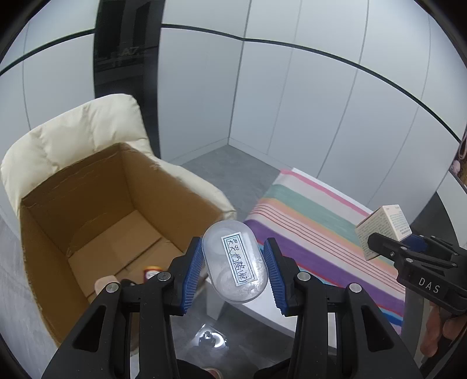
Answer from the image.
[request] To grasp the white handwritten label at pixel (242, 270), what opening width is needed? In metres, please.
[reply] Around 0.012 m
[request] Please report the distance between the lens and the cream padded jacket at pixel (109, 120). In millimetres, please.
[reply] Around 414 mm
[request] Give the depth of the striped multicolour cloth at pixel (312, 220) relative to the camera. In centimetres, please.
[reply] Around 48.5 cm
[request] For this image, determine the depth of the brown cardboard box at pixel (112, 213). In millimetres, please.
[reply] Around 405 mm
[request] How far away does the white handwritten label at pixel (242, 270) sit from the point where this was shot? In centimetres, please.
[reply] Around 10.3 cm
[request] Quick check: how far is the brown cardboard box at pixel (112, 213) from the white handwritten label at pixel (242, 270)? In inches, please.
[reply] Around 17.6 in
